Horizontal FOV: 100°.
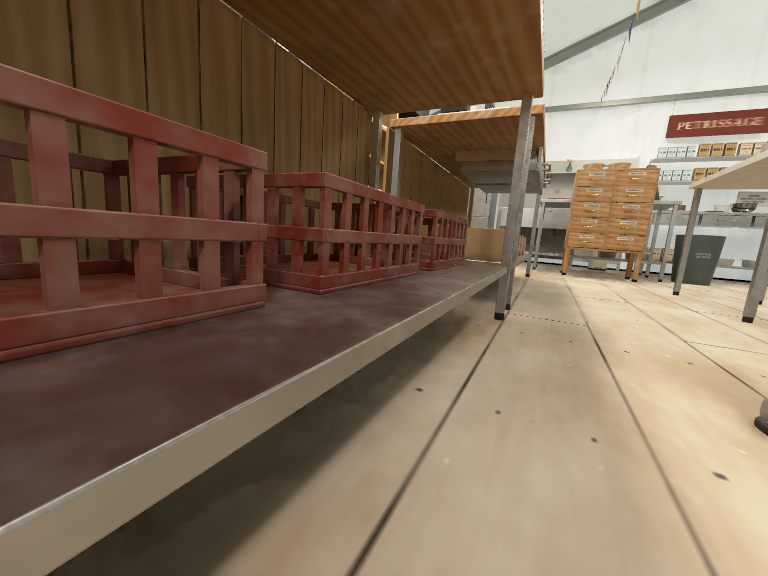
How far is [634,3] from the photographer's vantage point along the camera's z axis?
15.073 ft

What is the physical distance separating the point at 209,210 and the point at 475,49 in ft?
3.247

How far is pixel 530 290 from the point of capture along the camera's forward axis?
2.263 meters

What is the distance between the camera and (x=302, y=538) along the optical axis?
1.087 ft

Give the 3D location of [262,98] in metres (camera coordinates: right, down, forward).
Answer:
(-0.359, -0.560, 0.957)

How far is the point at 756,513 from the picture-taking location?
0.406 meters

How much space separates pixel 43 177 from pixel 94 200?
22.84 inches

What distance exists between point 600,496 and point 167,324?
1.766 ft

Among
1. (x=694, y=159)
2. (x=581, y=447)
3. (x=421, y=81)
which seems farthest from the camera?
(x=694, y=159)

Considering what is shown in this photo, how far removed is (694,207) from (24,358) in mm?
3485

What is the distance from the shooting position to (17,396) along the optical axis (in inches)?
6.34

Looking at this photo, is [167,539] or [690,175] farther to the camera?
[690,175]

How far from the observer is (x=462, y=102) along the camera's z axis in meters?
1.307

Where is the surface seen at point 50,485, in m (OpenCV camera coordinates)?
(-0.113, 0.067, 0.110)

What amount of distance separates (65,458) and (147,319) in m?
0.160

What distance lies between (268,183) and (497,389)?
23.68 inches

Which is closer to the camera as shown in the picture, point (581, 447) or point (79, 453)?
point (79, 453)

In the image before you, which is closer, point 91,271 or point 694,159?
point 91,271

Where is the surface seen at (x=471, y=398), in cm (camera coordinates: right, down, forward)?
(17.6, 22.2, 65.1)

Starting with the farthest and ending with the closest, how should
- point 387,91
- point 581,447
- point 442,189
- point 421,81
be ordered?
point 442,189, point 387,91, point 421,81, point 581,447

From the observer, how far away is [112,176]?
0.464 meters

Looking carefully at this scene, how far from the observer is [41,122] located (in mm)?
195

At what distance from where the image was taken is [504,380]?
0.747 meters
